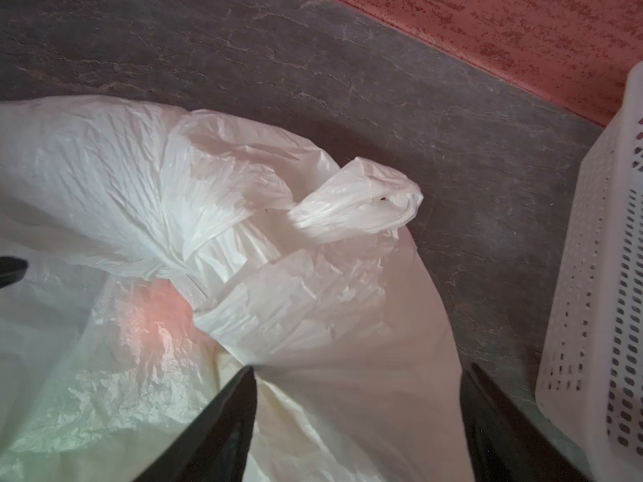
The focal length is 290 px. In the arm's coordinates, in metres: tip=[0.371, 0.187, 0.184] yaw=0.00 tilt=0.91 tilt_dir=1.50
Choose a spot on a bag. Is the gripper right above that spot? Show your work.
Bag: pixel (74, 390)
Where the gripper would land: (339, 374)
Gap right in the picture: about -0.161 m
Gap up in the picture: about -0.008 m
Picture right, in the arm's axes = (cos(yaw), sin(yaw)) = (cos(0.00), sin(0.00)) = (1.000, 0.000)
Picture up, in the arm's axes = (-sin(yaw), cos(yaw)) = (0.000, 1.000)
Move = gap right * picture right + gap up * picture up = -0.161 * (1.000, 0.000) + (-0.008) * (0.000, 1.000) = (-0.161, -0.008) m
New position = tip + move = (0.371, 0.187) + (-0.161, -0.008) = (0.210, 0.179) m
Length of the move = sqrt((-0.161)^2 + (-0.008)^2) = 0.161 m
Lined up (within 0.02 m)? 0.161 >= 0.02, so no
